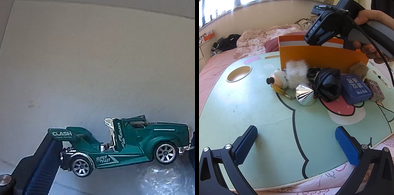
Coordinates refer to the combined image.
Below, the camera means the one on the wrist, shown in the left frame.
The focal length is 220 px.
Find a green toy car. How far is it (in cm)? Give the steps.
Position in the image: (125, 144)
Opposite edges: (117, 118), (125, 166)
Size in pixels = √((125 − 117)² + (166 − 118)²) = 49 px
Real size ≈ 2.5 cm
Distance = focal length × real size / size in pixels = 220 × 2.5 / 49 = 11.2 cm
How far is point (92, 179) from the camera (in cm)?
13.0
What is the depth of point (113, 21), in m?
0.136
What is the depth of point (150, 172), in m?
0.108
